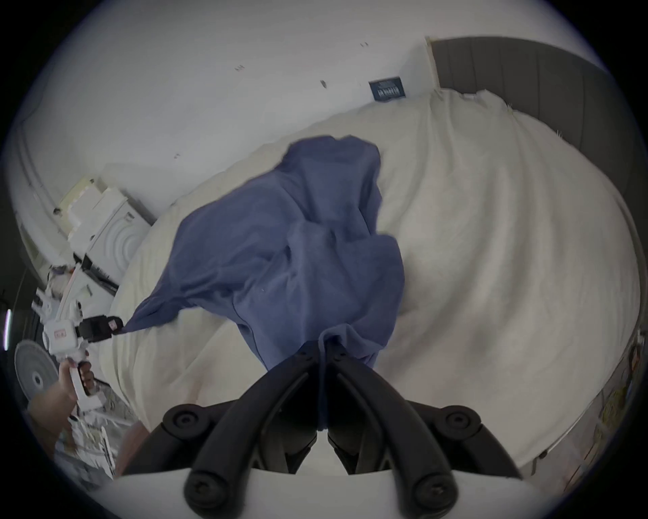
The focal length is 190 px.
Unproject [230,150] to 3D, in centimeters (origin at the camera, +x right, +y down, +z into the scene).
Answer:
(-55.0, -63.7, 91.5)

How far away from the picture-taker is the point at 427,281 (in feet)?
0.577

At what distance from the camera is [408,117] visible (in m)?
0.414

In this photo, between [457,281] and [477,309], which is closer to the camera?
[477,309]

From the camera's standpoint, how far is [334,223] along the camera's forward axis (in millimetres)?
232

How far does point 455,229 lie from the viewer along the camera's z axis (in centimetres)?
19.1

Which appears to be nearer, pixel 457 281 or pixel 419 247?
pixel 457 281

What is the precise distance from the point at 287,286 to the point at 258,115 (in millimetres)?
1034

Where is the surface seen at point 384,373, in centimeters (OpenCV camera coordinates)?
(5.3, 10.0, 14.5)

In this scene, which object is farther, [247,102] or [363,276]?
[247,102]

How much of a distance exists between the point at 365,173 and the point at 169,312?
1.413ft

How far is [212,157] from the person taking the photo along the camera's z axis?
93.1 centimetres

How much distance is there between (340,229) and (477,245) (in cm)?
16.3

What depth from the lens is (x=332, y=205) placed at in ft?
0.803

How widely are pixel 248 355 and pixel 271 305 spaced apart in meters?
0.081

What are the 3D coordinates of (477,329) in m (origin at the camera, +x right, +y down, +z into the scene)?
(0.139, 0.063, 0.130)

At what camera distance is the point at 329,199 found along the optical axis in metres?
0.249

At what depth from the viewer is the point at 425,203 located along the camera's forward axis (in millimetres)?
227

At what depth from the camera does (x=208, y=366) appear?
0.666ft

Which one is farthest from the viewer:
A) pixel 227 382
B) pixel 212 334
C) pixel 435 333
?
pixel 212 334

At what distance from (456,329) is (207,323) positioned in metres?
0.328

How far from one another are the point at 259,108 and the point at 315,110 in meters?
0.297

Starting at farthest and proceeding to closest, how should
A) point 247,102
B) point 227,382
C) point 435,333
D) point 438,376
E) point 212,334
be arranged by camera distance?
point 247,102 → point 212,334 → point 227,382 → point 435,333 → point 438,376
